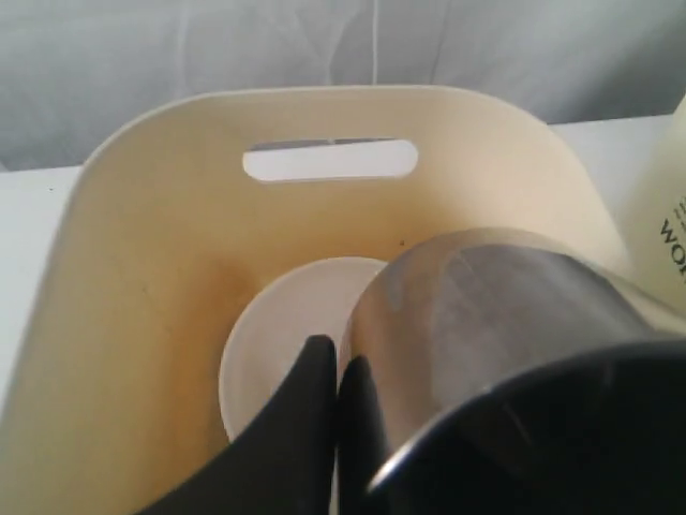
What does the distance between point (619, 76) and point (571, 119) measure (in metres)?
0.054

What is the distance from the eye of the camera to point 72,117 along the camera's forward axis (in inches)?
15.73

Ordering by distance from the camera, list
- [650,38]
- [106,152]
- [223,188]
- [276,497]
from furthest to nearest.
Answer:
[650,38] > [223,188] > [106,152] > [276,497]

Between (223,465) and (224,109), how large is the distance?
0.559 ft

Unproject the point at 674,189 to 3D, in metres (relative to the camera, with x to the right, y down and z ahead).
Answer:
(0.163, -0.022, 0.261)

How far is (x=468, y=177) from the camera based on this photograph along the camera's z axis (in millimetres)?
247

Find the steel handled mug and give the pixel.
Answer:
(483, 312)

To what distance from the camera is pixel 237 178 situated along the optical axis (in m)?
0.247

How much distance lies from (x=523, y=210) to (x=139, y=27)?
271mm

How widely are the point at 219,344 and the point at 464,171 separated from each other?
6.26 inches

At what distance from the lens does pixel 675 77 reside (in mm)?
482

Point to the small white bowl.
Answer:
(284, 332)

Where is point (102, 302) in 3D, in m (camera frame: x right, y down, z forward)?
(-0.085, 0.024, 0.190)

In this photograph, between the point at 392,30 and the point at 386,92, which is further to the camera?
the point at 392,30

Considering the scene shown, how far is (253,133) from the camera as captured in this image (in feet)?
0.740

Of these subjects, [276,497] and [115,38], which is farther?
[115,38]

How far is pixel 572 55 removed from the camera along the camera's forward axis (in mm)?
435

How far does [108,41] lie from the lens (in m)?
0.351

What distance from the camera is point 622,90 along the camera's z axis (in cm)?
48.3
